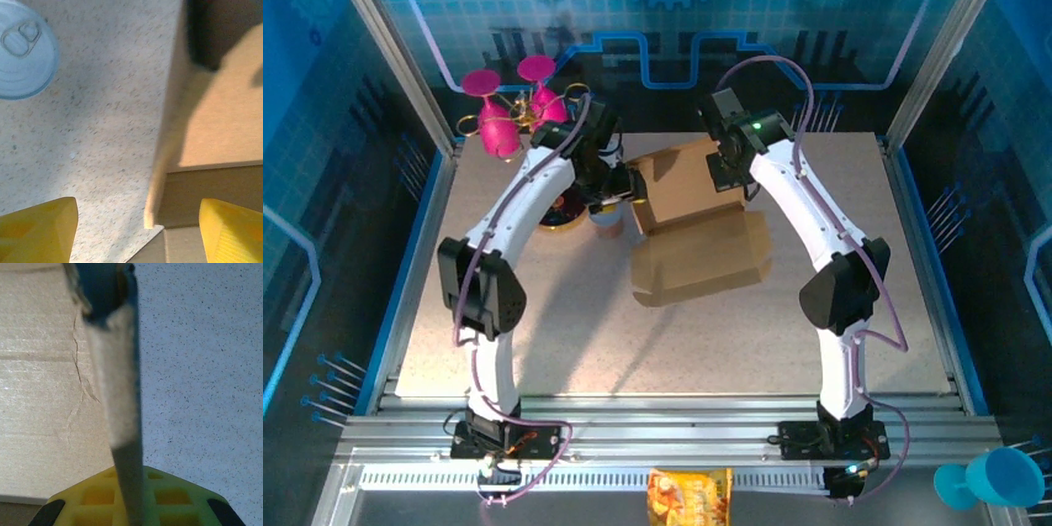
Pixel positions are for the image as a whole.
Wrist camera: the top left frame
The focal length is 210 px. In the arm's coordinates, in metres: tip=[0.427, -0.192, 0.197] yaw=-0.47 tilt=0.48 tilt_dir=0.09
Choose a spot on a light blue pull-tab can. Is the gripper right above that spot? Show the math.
Light blue pull-tab can: pixel (6, 46)
Spot straight below the gripper: (78, 128)
Gap right in the image ≈ -0.057 m
Gap up in the image ≈ 0.082 m
Image right, in the arm's axes = (cos(yaw), sin(yaw)) = (cos(-0.47), sin(-0.47)) = (0.892, -0.453)
Image up, in the arm's axes = (-sin(yaw), cos(yaw)) = (0.453, 0.892)
Move = gap right · image right + gap up · image up = -0.057 · (0.892, -0.453) + 0.082 · (0.453, 0.892) = (-0.014, 0.099) m
Target = tip + move = (0.427, -0.192) + (-0.014, 0.099) = (0.413, -0.093) m
Length of the move = √((-0.014)² + 0.099²) = 0.100 m
Lined up (within 0.02 m)? 0.100 ≥ 0.02, so no
